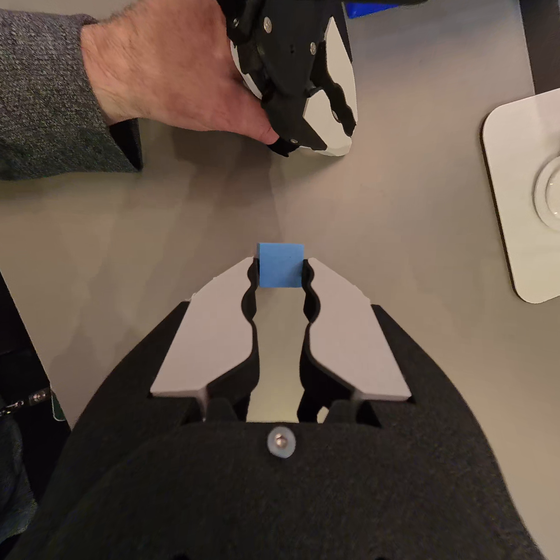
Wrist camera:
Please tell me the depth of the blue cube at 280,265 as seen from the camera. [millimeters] 132 millimeters
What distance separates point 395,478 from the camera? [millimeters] 45 millimeters
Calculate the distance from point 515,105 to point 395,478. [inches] 15.4 inches
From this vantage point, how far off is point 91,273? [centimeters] 22.2 centimeters
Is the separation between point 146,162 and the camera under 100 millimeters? Nope
